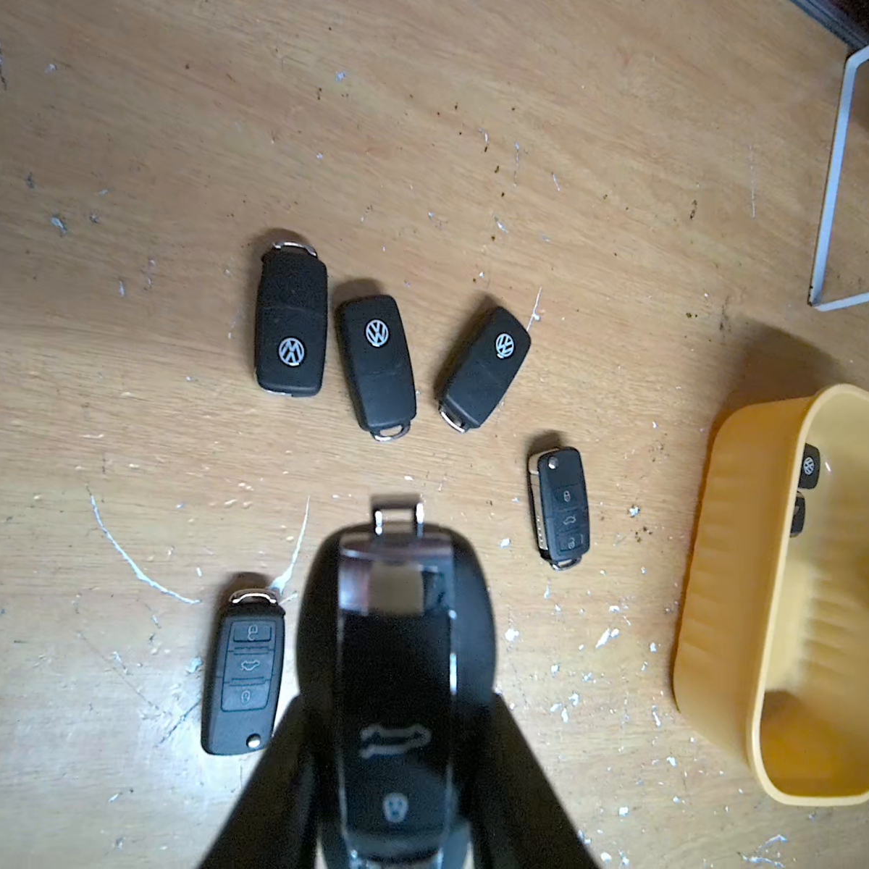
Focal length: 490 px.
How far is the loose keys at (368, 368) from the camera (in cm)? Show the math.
True size ≈ 3.5 cm
Edges: (345, 374), (410, 360)
Size in pixels = √((410 − 345)² + (374 − 360)²) = 66 px
Depth = focal length × true size / size in pixels = 490 × 3.5 / 66 = 26.0 cm
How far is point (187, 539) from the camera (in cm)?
23.0
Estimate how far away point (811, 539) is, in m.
0.397
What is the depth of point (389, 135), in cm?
26.5
